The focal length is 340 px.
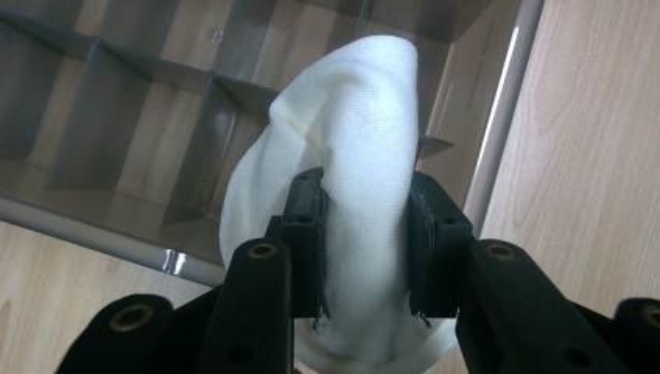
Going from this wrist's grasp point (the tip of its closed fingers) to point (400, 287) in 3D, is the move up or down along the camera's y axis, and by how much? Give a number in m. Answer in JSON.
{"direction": "down", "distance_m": 0.019}

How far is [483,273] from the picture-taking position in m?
0.066

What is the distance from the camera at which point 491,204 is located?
0.202m

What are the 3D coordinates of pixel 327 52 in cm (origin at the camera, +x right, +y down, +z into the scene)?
(-0.2, -8.3, 20.7)

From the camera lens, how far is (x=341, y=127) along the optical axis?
0.091 m

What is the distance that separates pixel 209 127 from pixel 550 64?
204 millimetres

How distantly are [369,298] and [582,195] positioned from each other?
182 millimetres

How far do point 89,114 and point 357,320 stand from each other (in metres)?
0.169

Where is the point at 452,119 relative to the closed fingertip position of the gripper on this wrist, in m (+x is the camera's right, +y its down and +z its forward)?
(0.052, -0.042, 0.056)

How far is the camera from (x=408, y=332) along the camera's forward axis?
0.093 meters

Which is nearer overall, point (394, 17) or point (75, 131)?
point (75, 131)

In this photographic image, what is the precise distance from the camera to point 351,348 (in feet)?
0.306

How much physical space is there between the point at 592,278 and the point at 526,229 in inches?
1.86

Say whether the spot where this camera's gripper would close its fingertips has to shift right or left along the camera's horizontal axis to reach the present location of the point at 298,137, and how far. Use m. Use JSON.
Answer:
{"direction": "left", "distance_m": 0.020}

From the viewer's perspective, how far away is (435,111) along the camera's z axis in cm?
20.3

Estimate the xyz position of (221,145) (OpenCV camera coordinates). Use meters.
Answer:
(-0.063, -0.024, 0.198)

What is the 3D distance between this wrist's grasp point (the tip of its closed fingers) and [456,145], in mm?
65

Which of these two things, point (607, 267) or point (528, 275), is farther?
point (607, 267)

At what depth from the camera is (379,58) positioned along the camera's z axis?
94 mm

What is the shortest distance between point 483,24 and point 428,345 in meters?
0.150

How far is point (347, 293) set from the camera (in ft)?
0.295

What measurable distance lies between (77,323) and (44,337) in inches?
0.83

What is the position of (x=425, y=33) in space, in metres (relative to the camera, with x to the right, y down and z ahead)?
(0.058, -0.093, 0.204)

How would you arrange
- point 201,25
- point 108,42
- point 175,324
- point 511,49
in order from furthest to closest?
point 201,25 → point 108,42 → point 511,49 → point 175,324

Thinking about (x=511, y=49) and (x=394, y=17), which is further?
(x=394, y=17)

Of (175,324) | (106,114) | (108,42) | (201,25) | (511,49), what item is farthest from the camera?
(201,25)

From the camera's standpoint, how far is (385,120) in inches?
3.52
